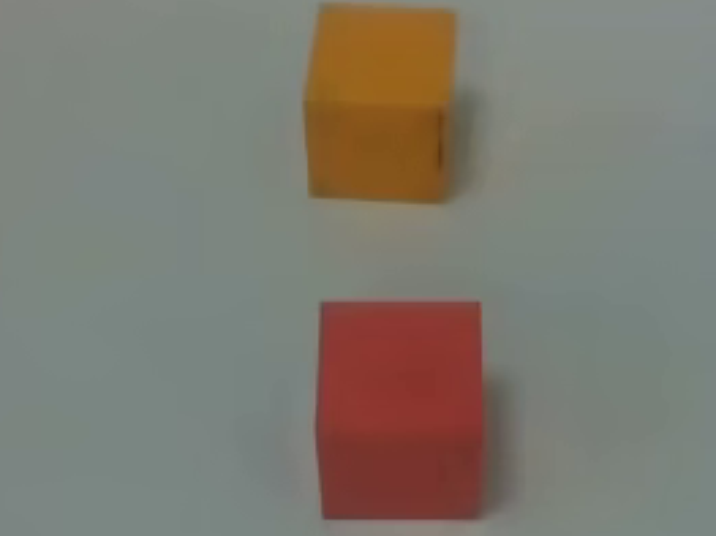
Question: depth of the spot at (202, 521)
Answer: Looks like 41.4 cm.

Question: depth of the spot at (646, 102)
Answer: Looks like 51.9 cm.

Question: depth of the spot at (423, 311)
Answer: Looks like 41.1 cm.

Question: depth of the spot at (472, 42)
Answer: Looks like 53.9 cm.

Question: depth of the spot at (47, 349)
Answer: Looks like 45.3 cm.

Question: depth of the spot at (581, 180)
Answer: Looks like 49.6 cm.

